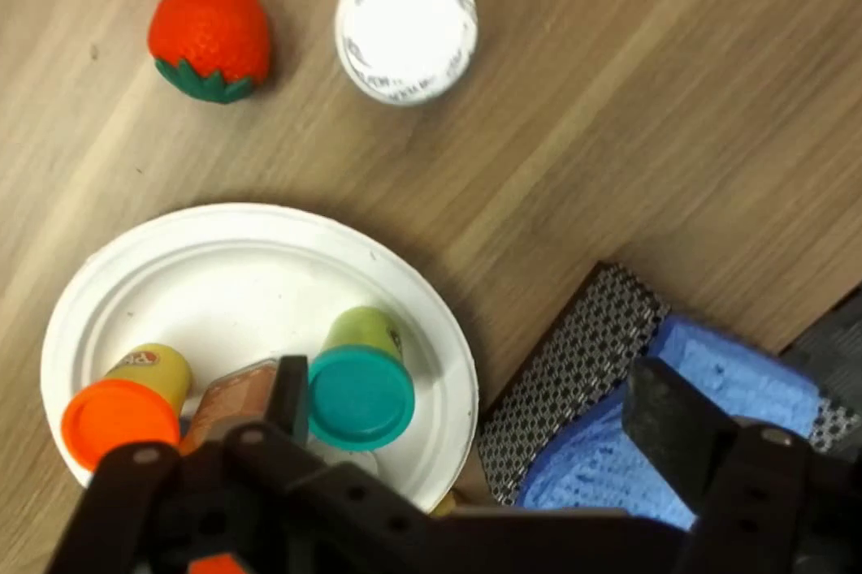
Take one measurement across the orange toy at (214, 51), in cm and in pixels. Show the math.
Physical size ≈ 4.4 cm
Endpoints: (150, 51), (269, 51)
Apparent size = 269 - 150 = 119 px
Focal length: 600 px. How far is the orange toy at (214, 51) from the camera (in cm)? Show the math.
Distance from the camera = focal length · physical size / apparent size = 600 · 4.4 / 119 = 22.2 cm
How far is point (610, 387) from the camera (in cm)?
24.4
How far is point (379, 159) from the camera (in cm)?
27.2
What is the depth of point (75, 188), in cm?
27.8
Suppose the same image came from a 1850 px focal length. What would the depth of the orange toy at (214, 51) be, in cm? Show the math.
Distance from the camera = focal length · physical size / apparent size = 1850 · 4.4 / 119 = 68.4 cm
